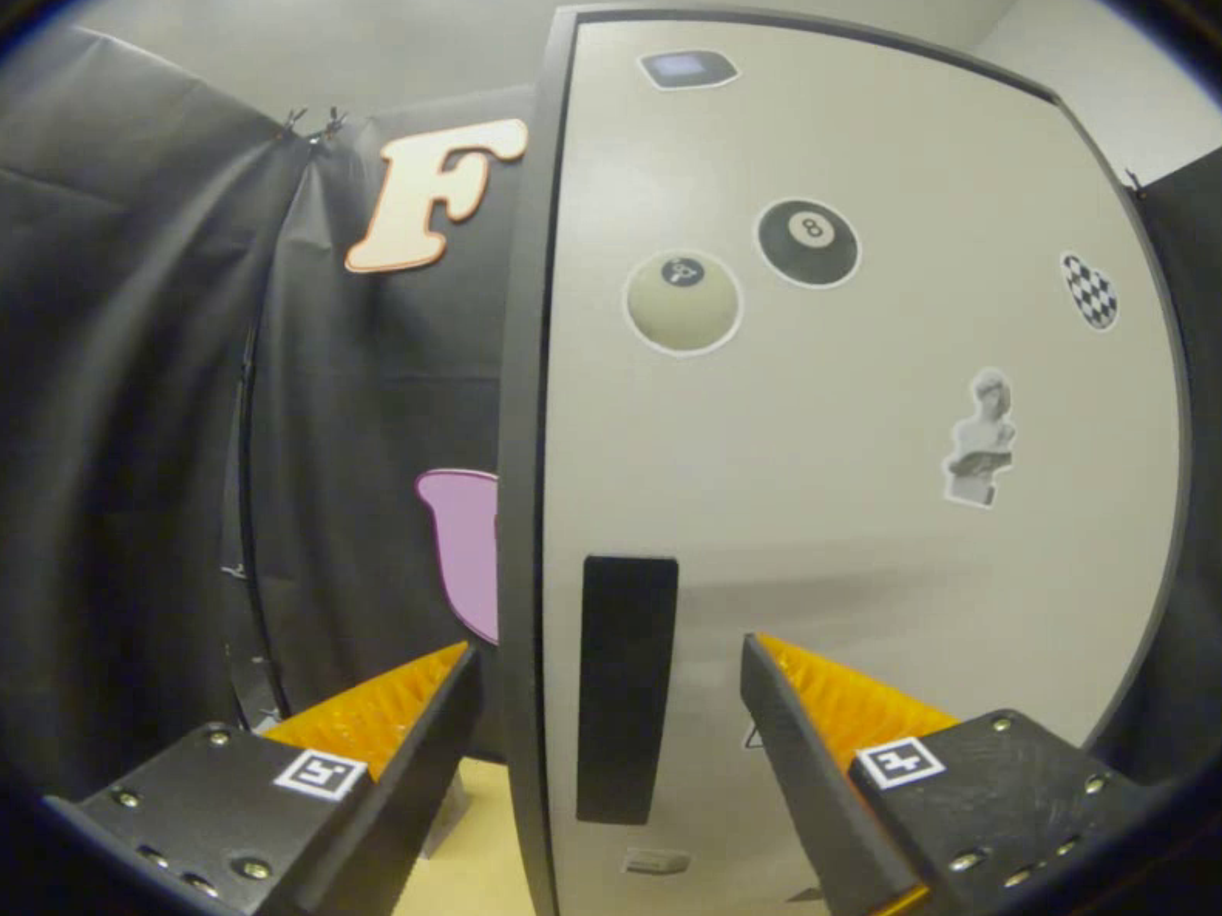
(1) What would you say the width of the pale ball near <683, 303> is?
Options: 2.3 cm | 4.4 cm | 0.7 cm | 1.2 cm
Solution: 4.4 cm
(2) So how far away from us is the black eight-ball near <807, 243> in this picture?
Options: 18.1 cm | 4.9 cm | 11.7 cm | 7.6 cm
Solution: 18.1 cm
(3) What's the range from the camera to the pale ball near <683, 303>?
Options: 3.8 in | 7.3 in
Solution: 7.3 in
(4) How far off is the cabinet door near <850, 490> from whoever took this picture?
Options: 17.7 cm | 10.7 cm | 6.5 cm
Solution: 17.7 cm
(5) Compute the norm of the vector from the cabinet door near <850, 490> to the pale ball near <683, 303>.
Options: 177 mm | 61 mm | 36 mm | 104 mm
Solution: 104 mm
